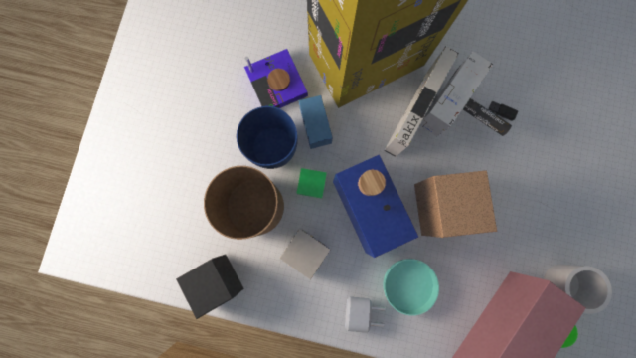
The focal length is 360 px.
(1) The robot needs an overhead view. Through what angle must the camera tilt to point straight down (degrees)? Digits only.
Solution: 7
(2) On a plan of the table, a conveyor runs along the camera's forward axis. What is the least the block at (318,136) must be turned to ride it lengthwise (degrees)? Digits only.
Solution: 16
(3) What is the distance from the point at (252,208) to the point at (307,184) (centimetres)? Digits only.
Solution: 8
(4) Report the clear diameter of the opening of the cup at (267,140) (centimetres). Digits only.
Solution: 7
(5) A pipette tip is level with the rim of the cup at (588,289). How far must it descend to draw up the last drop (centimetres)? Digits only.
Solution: 4
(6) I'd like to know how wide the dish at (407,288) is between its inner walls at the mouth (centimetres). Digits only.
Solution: 7
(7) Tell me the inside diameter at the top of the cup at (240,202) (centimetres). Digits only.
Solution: 8
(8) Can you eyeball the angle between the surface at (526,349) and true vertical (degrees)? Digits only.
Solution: 90
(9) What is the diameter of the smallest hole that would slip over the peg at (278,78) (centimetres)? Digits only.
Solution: 3
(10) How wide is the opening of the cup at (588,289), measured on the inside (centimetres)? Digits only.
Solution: 4
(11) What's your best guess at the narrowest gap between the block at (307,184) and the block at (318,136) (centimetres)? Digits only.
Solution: 3
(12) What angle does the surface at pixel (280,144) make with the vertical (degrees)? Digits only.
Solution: 90
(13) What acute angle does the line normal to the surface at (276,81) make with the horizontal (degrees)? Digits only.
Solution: 90
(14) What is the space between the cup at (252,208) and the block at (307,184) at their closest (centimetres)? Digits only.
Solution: 2
